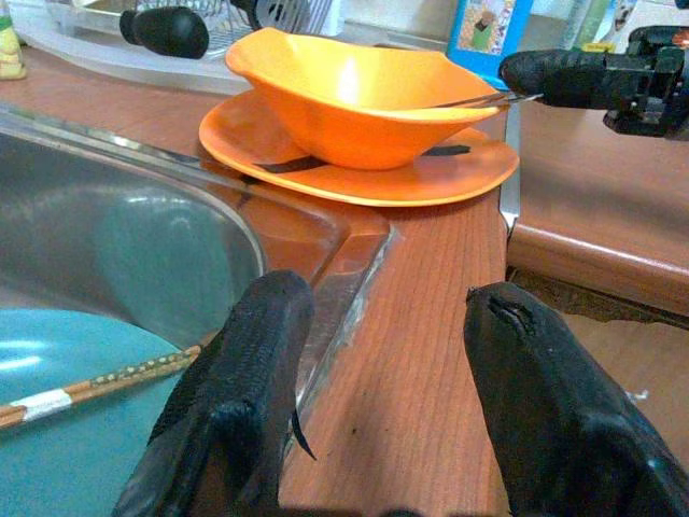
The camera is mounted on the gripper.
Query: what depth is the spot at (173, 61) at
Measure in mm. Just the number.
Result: 390
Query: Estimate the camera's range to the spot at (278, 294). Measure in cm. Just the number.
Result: 8.6
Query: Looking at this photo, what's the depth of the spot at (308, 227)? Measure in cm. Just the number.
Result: 23.9
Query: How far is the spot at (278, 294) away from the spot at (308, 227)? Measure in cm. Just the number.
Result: 15.5
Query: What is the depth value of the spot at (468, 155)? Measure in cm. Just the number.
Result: 33.5
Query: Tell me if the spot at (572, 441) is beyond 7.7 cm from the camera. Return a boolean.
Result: False
